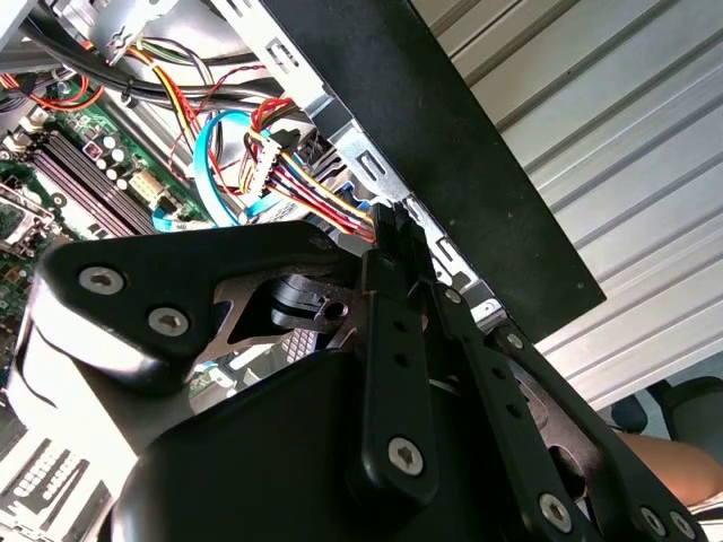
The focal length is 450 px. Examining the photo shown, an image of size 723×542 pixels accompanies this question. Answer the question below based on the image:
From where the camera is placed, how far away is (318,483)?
63 millimetres

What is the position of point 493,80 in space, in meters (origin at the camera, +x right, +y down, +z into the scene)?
(0.091, -0.128, 0.303)

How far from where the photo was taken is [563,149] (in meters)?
0.324

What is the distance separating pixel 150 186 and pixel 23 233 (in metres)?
0.116

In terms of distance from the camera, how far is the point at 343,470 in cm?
6.7

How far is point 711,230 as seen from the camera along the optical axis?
1.147ft

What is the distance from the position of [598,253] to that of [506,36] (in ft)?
0.607

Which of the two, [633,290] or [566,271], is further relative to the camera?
[633,290]

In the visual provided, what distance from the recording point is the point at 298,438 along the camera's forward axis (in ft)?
0.224

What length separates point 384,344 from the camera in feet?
0.283

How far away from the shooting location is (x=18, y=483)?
348 millimetres

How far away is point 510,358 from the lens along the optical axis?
117 millimetres

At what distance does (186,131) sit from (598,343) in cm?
37.7

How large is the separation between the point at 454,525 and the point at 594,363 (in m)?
0.405

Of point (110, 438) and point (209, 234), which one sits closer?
point (110, 438)

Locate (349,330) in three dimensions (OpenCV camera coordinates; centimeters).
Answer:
(-0.2, 1.3, 9.9)

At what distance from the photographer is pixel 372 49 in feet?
0.457

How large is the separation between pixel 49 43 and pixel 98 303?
0.695 ft

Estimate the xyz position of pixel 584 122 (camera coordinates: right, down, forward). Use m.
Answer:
(0.159, -0.104, 0.314)

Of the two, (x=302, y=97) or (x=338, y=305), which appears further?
(x=302, y=97)

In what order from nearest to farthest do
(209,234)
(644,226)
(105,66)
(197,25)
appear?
(209,234), (105,66), (197,25), (644,226)

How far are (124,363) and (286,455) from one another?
29 millimetres

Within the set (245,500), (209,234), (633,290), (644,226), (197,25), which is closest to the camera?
(245,500)
